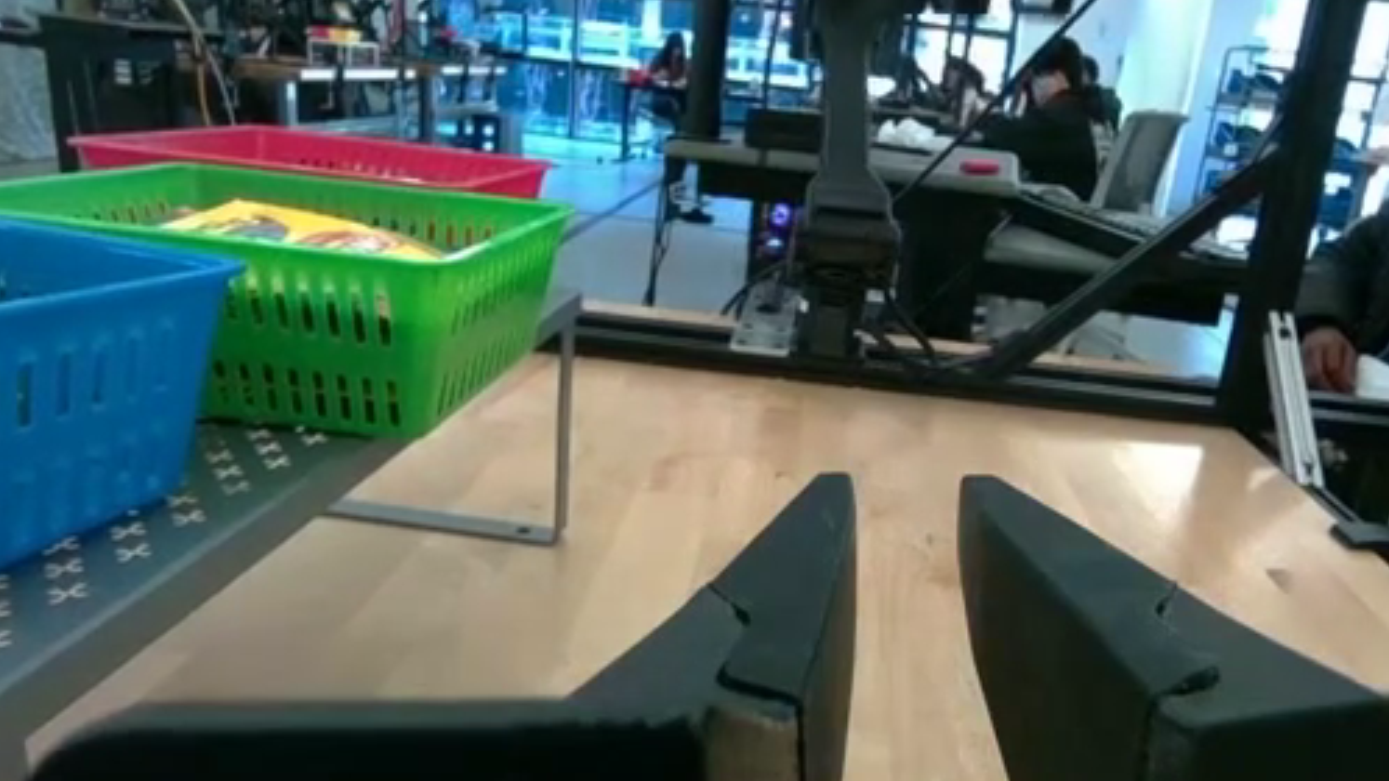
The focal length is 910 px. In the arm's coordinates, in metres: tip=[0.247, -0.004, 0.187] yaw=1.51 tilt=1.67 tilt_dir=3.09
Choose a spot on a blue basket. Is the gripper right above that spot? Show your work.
Blue basket: pixel (73, 336)
Going straight down, the gripper lands: below the image
Gap right in the image ≈ -0.159 m
Gap up in the image ≈ 0.068 m
Image right, in the arm's axes = (cos(yaw), sin(yaw)) = (cos(1.51), sin(1.51)) = (0.061, 0.998)
Image up, in the arm's axes = (-sin(yaw), cos(yaw)) = (-0.998, 0.061)
Move = gap right × image right + gap up × image up = -0.159 × (0.061, 0.998) + 0.068 × (-0.998, 0.061) = (-0.078, -0.155) m
Target = tip + move = (0.247, -0.004) + (-0.078, -0.155) = (0.169, -0.159) m
Distance to move = √((-0.078)² + (-0.155)²) = 0.174 m
Lined up (within 0.02 m)? 0.174 ≥ 0.02, so no
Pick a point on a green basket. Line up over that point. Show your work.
Green basket: pixel (363, 341)
Going straight down, the gripper lands: below the image
Gap right in the image ≈ -0.139 m
Gap up in the image ≈ 0.141 m
Image right, in the arm's axes = (cos(yaw), sin(yaw)) = (cos(1.51), sin(1.51)) = (0.061, 0.998)
Image up, in the arm's axes = (-sin(yaw), cos(yaw)) = (-0.998, 0.061)
Move = gap right × image right + gap up × image up = -0.139 × (0.061, 0.998) + 0.141 × (-0.998, 0.061) = (-0.149, -0.130) m
Target = tip + move = (0.247, -0.004) + (-0.149, -0.130) = (0.098, -0.134) m
Distance to move = √((-0.149)² + (-0.130)²) = 0.198 m
Lined up before moving (within 0.02 m)? 0.198 ≥ 0.02, so no
